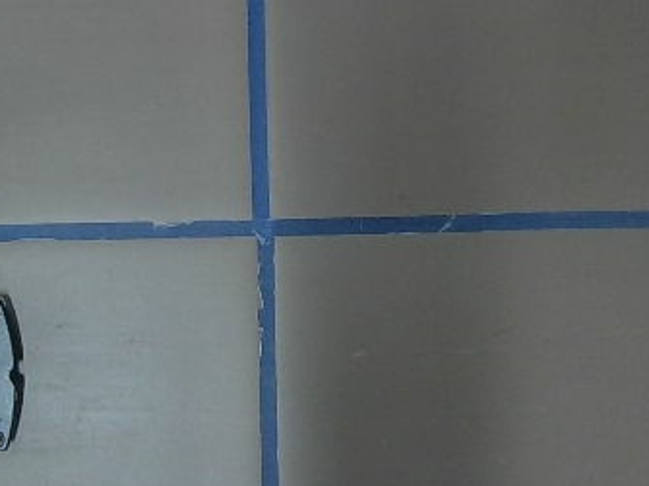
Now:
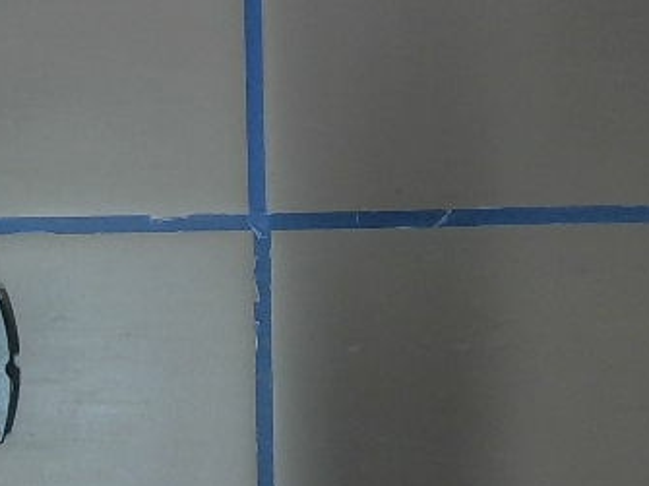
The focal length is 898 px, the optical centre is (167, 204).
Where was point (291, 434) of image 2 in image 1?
[295, 440]
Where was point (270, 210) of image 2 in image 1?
[273, 216]
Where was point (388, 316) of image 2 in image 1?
[392, 322]
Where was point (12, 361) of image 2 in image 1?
[16, 367]
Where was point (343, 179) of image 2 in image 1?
[347, 184]
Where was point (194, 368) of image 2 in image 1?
[198, 375]
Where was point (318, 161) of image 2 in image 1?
[322, 167]
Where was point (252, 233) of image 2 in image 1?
[256, 239]
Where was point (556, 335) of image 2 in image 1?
[561, 341]
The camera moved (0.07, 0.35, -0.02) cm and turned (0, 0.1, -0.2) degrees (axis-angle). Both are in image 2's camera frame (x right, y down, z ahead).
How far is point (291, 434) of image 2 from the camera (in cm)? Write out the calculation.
Match in image 1: (295, 440)
Lens distortion: small
With the camera's turn undone = (295, 440) rotated by (0, -0.1, 0.2) degrees = (293, 440)
Parallax in y = 440 − 434 = 6 px, too small to triangulate
Depth by eye ≈ 51.9 cm
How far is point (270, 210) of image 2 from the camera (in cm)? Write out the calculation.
Match in image 1: (273, 216)
Lens distortion: small
With the camera's turn undone = (273, 216) rotated by (0, -0.1, 0.2) degrees = (271, 216)
Parallax in y = 216 − 210 = 6 px, too small to triangulate
Depth by eye ≈ 51.5 cm
